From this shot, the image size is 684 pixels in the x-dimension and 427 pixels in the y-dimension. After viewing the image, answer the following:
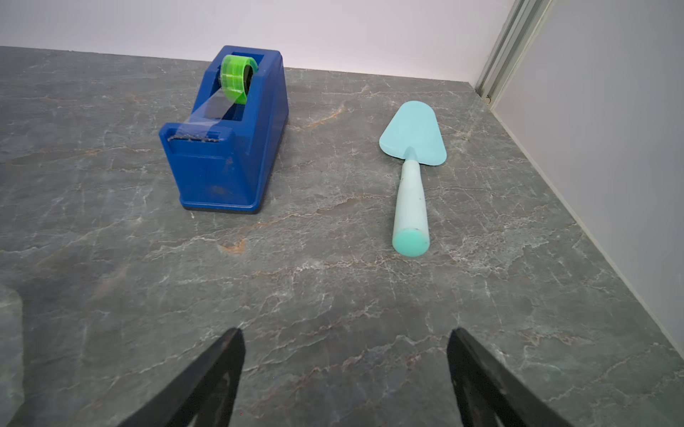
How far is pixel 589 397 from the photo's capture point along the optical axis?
14.2 cm

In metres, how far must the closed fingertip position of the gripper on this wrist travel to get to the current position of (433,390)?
0.081

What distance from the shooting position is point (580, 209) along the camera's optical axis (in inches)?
11.63

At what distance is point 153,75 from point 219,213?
0.280 meters

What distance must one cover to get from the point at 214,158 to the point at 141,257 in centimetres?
8.6

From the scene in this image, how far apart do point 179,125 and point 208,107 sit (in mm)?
30

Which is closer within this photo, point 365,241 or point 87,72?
point 365,241

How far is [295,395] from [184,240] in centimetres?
12.9

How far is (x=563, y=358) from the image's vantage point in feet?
0.506

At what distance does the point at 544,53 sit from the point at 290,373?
48.1 cm

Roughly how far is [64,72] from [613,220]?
703mm

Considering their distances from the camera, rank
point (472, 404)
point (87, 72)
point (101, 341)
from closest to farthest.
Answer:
point (472, 404) < point (101, 341) < point (87, 72)

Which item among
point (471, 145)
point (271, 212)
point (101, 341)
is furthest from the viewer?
point (471, 145)

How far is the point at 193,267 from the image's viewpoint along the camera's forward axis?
169 millimetres

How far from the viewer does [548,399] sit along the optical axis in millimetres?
140

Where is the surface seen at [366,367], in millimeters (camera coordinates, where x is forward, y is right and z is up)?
(141, 14, -87)

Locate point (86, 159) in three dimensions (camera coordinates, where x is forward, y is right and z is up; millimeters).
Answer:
(225, -241, 44)

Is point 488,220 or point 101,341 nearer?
point 101,341

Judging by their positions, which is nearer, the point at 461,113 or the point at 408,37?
the point at 461,113

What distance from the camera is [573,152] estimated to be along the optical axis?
0.999ft

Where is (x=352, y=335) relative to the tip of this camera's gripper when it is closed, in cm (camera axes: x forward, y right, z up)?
(5.6, 0.6, -2.3)

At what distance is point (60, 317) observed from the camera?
0.472ft

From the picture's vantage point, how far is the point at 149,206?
19.7 centimetres

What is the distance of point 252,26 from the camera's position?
1.178 feet

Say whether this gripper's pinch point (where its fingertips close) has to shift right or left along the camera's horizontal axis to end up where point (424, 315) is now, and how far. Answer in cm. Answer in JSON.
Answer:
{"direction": "right", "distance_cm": 5.5}

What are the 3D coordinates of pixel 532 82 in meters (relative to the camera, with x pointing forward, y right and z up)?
(0.361, 0.287, 0.179)

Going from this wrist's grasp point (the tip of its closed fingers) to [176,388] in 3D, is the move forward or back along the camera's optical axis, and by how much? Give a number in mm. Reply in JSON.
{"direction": "back", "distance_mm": 26}
